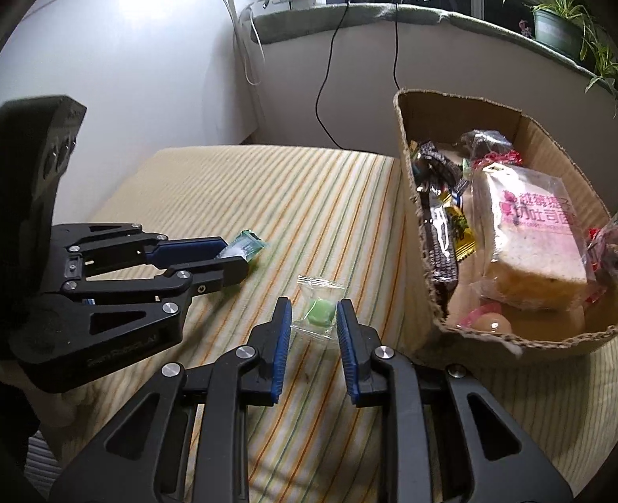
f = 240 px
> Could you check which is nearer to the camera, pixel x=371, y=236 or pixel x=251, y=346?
pixel x=251, y=346
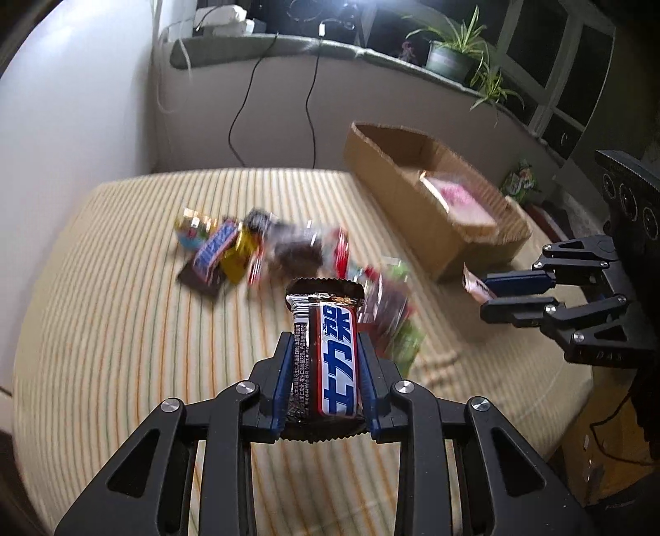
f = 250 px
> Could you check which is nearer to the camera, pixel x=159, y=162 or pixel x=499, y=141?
pixel x=159, y=162
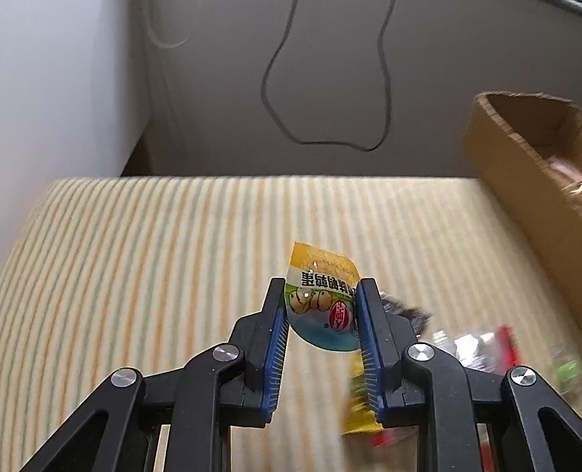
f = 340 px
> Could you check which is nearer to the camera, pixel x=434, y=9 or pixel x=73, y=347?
pixel x=73, y=347
